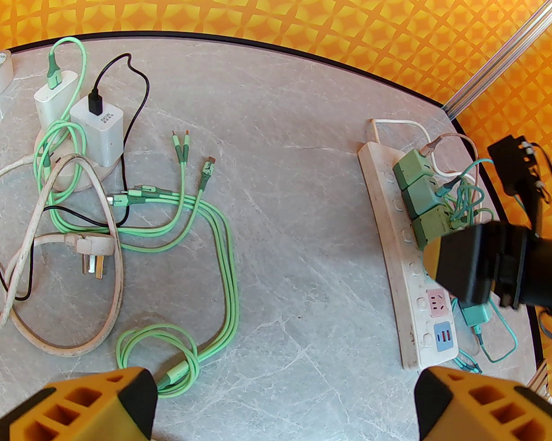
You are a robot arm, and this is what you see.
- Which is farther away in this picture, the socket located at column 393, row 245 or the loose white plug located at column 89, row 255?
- The socket
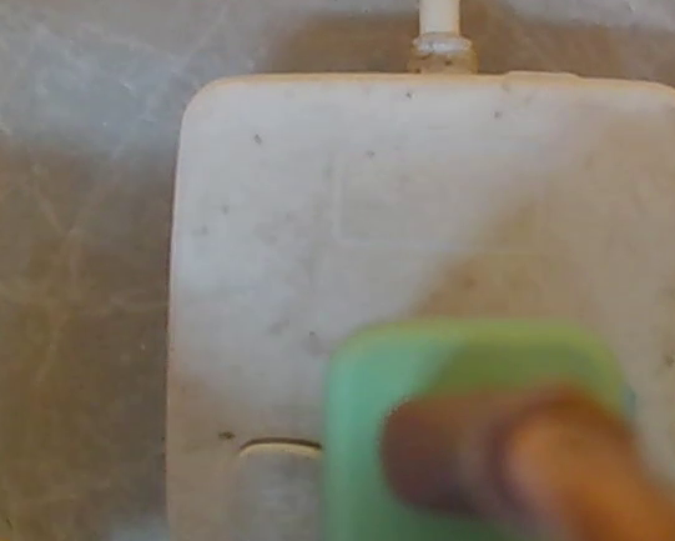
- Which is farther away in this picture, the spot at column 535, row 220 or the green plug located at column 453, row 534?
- The spot at column 535, row 220
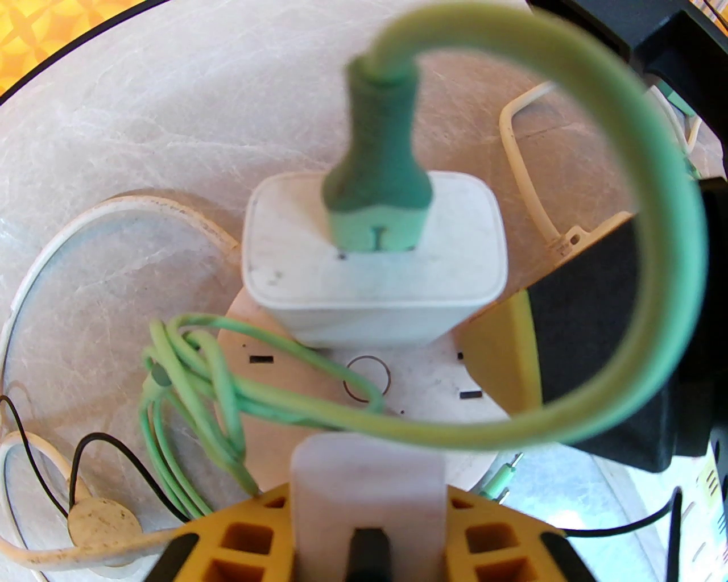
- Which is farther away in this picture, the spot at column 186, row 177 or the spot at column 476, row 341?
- The spot at column 186, row 177
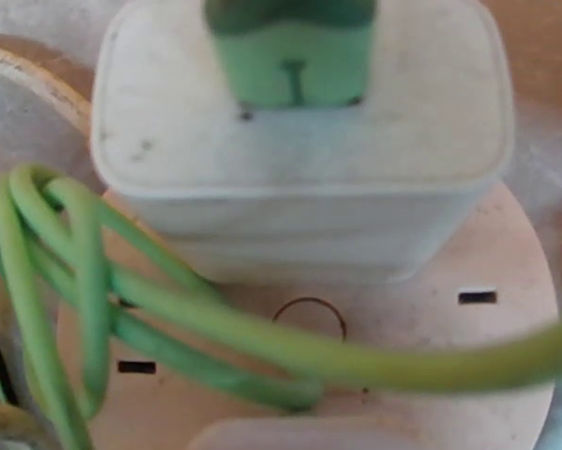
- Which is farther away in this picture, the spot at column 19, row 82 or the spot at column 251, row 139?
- The spot at column 19, row 82
